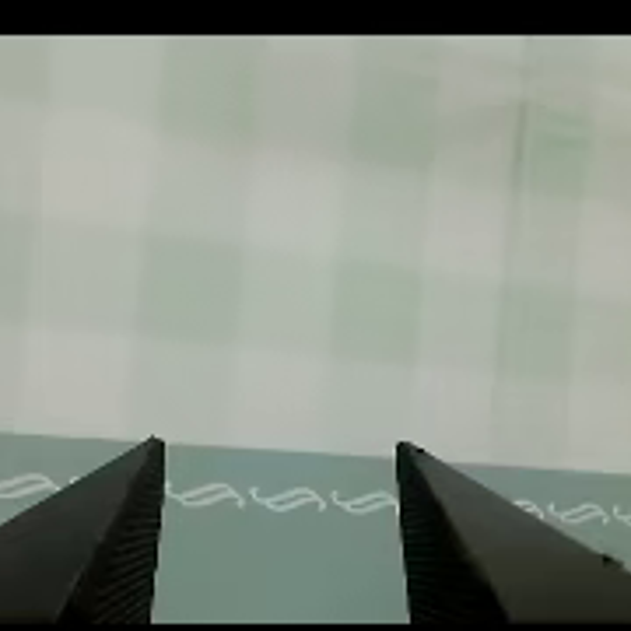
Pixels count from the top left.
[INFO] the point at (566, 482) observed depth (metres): 0.38
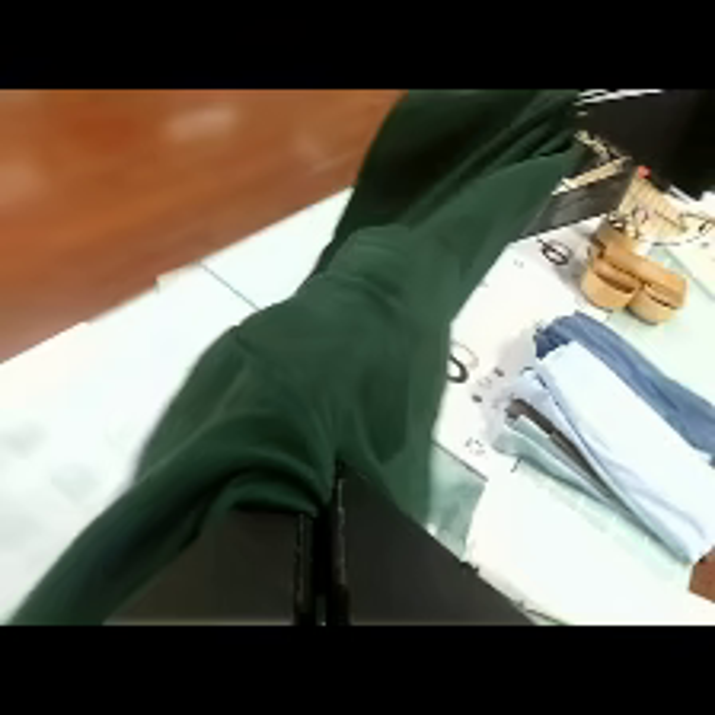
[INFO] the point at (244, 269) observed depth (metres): 1.08
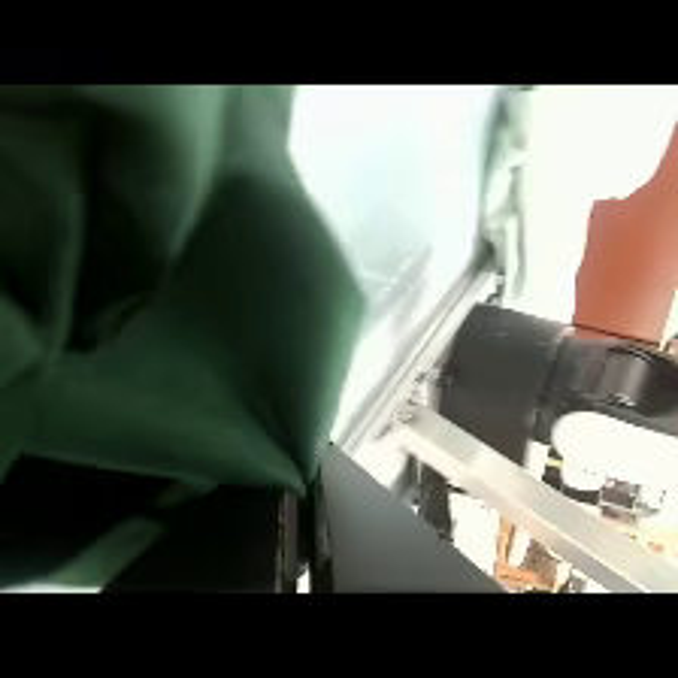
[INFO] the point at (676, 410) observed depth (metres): 0.45
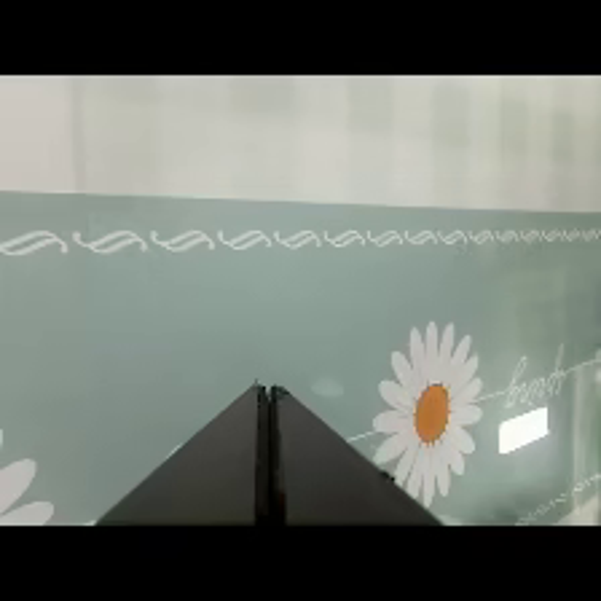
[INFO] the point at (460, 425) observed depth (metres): 0.44
